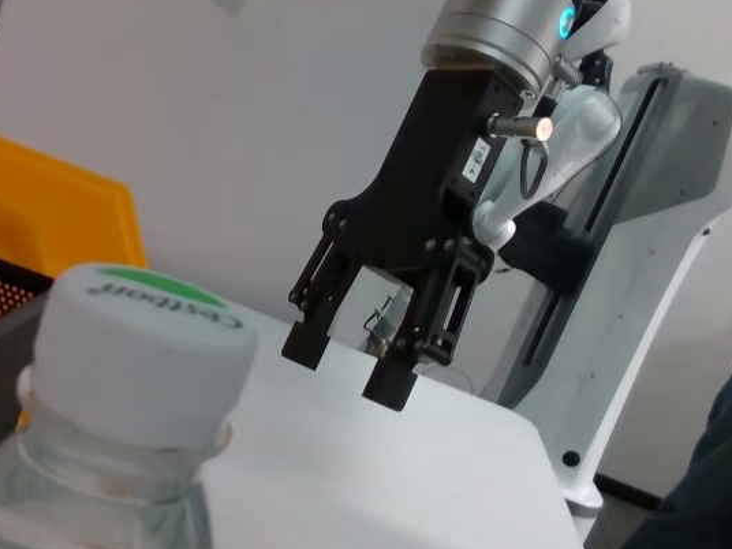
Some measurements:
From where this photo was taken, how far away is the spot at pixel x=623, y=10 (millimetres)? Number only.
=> 1949
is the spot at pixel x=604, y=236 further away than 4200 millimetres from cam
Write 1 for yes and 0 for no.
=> 0
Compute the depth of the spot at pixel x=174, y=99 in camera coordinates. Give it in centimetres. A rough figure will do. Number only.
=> 79
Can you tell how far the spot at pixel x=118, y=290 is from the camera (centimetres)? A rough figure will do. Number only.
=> 12
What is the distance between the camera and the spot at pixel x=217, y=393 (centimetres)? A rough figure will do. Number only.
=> 12
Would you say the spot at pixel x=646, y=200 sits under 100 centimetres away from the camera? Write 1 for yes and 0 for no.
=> 0
